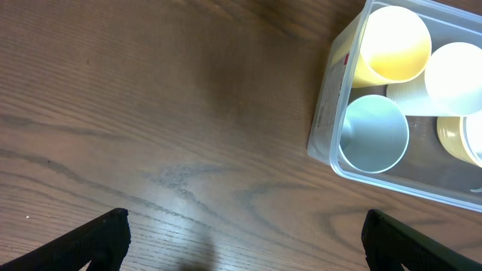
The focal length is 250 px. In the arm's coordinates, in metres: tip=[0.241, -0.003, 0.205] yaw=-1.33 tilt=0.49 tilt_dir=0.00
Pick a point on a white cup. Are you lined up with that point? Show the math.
White cup: at (442, 93)
Where the gripper would land: (221, 165)
Offset right in the picture ≈ 0.222 m
Offset up in the picture ≈ 0.080 m
Picture right, in the arm's axes = (cos(yaw), sin(yaw)) = (cos(-1.33), sin(-1.33)) = (0.238, -0.971)
Picture up, in the arm's axes = (-sin(yaw), cos(yaw)) = (0.971, 0.238)
Move = offset right * picture right + offset up * picture up = 0.222 * (0.238, -0.971) + 0.080 * (0.971, 0.238) = (0.131, -0.197) m
Target = tip + move = (0.241, -0.003) + (0.131, -0.197) = (0.372, -0.200) m
Length of the move = sqrt(0.131^2 + (-0.197)^2) = 0.237 m
Lined up (within 0.02 m)? 0.237 >= 0.02, so no
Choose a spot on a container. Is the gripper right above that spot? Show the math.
Container: at (431, 176)
Where the gripper would land: (221, 165)
Offset right in the picture ≈ 0.291 m
Offset up in the picture ≈ -0.017 m
Picture right, in the arm's axes = (cos(yaw), sin(yaw)) = (cos(-1.33), sin(-1.33)) = (0.238, -0.971)
Picture up, in the arm's axes = (-sin(yaw), cos(yaw)) = (0.971, 0.238)
Move = offset right * picture right + offset up * picture up = 0.291 * (0.238, -0.971) + (-0.017) * (0.971, 0.238) = (0.053, -0.287) m
Target = tip + move = (0.241, -0.003) + (0.053, -0.287) = (0.294, -0.290) m
Length of the move = sqrt(0.053^2 + (-0.287)^2) = 0.292 m
Lined up (within 0.02 m)? 0.292 >= 0.02, so no
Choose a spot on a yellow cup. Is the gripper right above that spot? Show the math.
Yellow cup: at (395, 49)
Where the gripper would land: (221, 165)
Offset right in the picture ≈ 0.186 m
Offset up in the picture ≈ 0.132 m
Picture right, in the arm's axes = (cos(yaw), sin(yaw)) = (cos(-1.33), sin(-1.33)) = (0.238, -0.971)
Picture up, in the arm's axes = (-sin(yaw), cos(yaw)) = (0.971, 0.238)
Move = offset right * picture right + offset up * picture up = 0.186 * (0.238, -0.971) + 0.132 * (0.971, 0.238) = (0.172, -0.149) m
Target = tip + move = (0.241, -0.003) + (0.172, -0.149) = (0.413, -0.152) m
Length of the move = sqrt(0.172^2 + (-0.149)^2) = 0.228 m
Lined up (within 0.02 m)? 0.228 >= 0.02, so no
